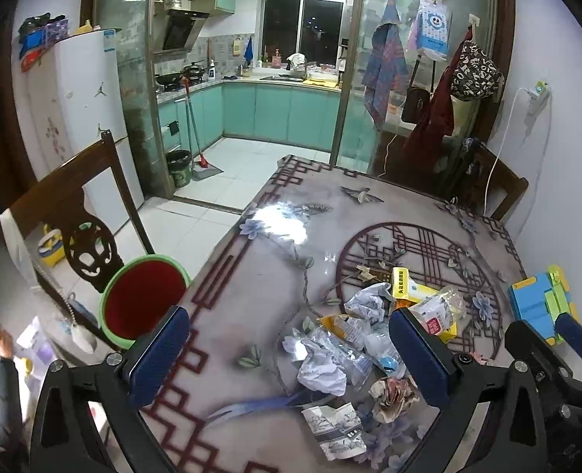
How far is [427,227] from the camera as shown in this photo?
59.2cm

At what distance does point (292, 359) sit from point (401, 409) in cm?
18.3

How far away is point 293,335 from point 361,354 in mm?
112

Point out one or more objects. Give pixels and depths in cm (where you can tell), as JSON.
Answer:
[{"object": "yellow carton", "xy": [408, 287], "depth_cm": 37.5}, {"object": "wooden chair", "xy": [78, 213]}, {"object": "red liner", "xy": [144, 299], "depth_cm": 56.6}, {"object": "printed paper scrap", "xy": [337, 427], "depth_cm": 23.3}, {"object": "crushed clear bottle", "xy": [350, 354]}, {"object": "patterned table", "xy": [261, 276], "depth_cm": 43.3}]

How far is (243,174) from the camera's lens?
212.9cm

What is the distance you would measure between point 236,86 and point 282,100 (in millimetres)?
589

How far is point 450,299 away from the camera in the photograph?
307 mm

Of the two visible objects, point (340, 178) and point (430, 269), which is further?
point (340, 178)

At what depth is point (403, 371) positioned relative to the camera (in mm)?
298

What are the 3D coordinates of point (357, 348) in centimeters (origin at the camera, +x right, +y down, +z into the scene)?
(10.0, 16.8, 32.0)

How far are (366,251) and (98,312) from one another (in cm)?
142.6

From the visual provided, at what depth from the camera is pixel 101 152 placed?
45.6 cm

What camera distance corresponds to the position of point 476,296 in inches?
16.74

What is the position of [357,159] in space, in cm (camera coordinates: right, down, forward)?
(38.0, -43.8, 127.2)

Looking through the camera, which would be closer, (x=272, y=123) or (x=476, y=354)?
(x=476, y=354)

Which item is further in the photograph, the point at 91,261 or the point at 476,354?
the point at 91,261

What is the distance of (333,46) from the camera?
88.41 inches

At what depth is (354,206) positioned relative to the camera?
0.62m
